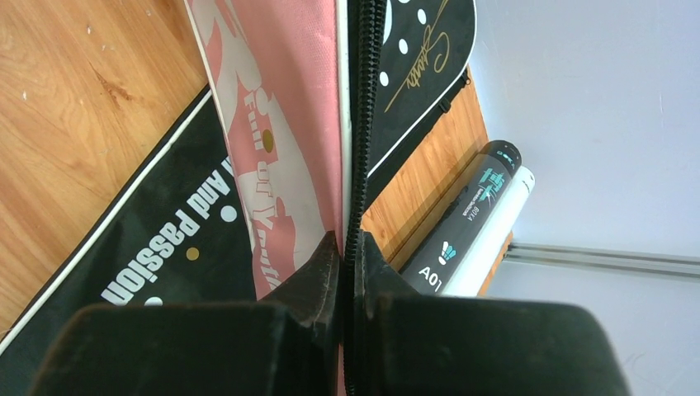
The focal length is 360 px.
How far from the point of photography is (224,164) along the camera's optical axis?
264 mm

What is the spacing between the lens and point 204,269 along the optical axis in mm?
243

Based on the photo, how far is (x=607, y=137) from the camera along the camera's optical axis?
1.800 ft

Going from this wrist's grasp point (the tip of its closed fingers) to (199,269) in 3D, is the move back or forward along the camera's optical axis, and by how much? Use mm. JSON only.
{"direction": "forward", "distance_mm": 91}

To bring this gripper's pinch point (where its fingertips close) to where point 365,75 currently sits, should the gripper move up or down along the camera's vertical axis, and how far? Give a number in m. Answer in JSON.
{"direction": "up", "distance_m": 0.053}

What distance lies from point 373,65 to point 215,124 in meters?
0.19

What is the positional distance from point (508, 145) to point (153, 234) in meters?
0.52

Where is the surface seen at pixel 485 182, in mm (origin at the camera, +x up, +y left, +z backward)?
(18, -194, -492)

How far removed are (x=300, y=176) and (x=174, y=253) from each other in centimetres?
12.5

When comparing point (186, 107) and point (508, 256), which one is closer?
point (186, 107)

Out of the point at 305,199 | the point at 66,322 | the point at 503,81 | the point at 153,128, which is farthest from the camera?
the point at 503,81

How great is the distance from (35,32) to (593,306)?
2.505 feet

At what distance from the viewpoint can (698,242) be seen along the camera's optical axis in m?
0.56

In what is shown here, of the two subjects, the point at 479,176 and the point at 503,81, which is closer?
the point at 479,176

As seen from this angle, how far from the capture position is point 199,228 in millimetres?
245

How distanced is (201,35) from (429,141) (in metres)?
0.34

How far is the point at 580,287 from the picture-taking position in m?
0.63

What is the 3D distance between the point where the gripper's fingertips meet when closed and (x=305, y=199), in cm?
2.4

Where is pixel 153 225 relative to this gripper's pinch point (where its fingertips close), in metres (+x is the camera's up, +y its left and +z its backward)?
(-0.001, 0.117, -0.075)

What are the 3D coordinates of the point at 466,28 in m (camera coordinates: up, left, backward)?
(0.255, -0.183, -0.536)

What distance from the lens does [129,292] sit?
0.21m

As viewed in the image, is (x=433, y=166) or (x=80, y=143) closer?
(x=80, y=143)

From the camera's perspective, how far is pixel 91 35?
0.705 ft

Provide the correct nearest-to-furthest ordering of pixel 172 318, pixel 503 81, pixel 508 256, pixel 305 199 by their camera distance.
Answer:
1. pixel 172 318
2. pixel 305 199
3. pixel 503 81
4. pixel 508 256

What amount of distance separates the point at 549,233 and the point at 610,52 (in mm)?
351

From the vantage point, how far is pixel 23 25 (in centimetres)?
19.3

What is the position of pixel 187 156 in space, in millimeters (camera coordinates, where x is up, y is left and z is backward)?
(27, 110, -244)
